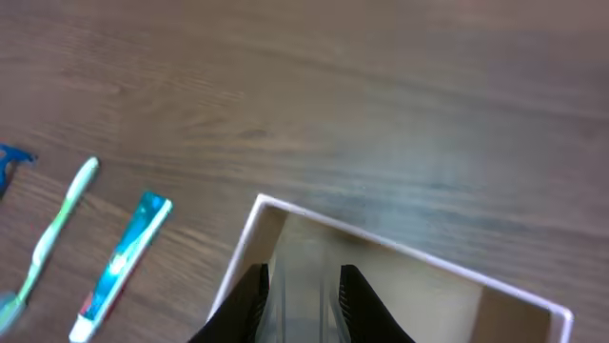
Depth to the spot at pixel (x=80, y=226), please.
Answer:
Around 322 millimeters.
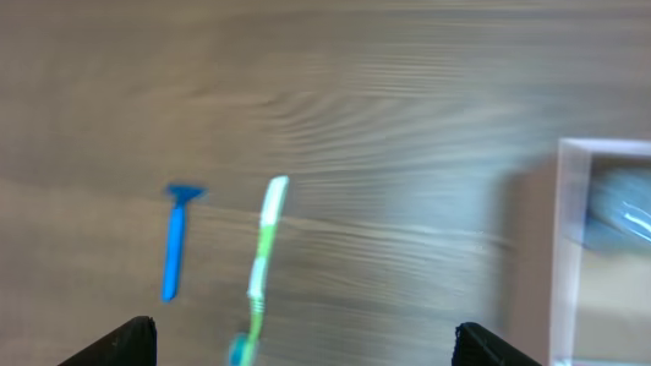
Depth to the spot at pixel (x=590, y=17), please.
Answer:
Around 372 millimeters.
